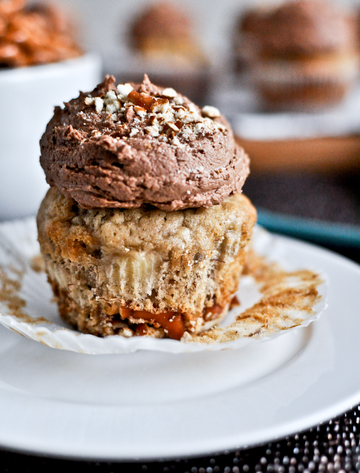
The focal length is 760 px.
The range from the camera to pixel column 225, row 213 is 245 mm.
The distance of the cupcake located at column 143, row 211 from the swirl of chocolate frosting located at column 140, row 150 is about 21 mm.
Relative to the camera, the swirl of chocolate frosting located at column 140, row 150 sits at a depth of 225 mm.
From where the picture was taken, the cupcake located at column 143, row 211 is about 235 mm away.
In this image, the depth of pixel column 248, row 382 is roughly 222 mm.
